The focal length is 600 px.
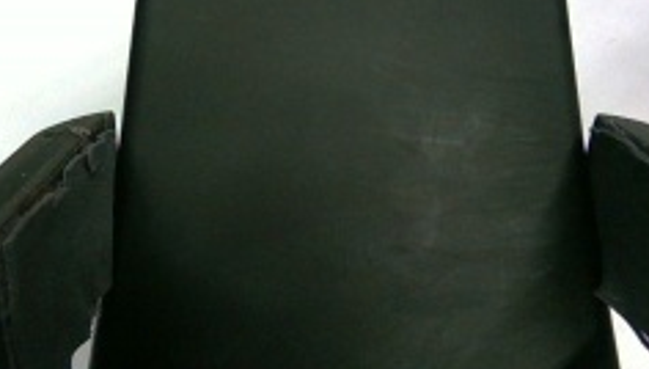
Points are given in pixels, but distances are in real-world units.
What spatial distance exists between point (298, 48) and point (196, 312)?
0.04 metres

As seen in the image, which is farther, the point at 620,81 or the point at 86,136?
the point at 620,81

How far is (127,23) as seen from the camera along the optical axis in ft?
0.83

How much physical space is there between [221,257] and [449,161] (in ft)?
0.12

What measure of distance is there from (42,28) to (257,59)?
204mm

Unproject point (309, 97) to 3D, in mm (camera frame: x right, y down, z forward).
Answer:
(-2, -13, 88)

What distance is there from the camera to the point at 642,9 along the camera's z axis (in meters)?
0.27

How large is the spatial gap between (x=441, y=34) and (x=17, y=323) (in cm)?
7.0

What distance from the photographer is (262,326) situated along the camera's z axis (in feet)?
0.27

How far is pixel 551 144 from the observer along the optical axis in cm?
8.9

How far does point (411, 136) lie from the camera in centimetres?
8.8

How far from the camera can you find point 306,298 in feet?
0.27

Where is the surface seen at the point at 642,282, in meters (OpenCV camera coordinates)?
(0.041, 0.012, 0.081)

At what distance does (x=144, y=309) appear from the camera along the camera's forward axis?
0.268ft

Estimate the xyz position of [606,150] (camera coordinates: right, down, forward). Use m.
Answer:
(0.039, -0.005, 0.085)

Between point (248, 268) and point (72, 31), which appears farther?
point (72, 31)

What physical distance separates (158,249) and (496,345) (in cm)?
4.7

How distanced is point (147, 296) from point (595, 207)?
0.212 feet

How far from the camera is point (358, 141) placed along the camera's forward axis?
8.7 centimetres

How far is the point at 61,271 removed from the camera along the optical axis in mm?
72
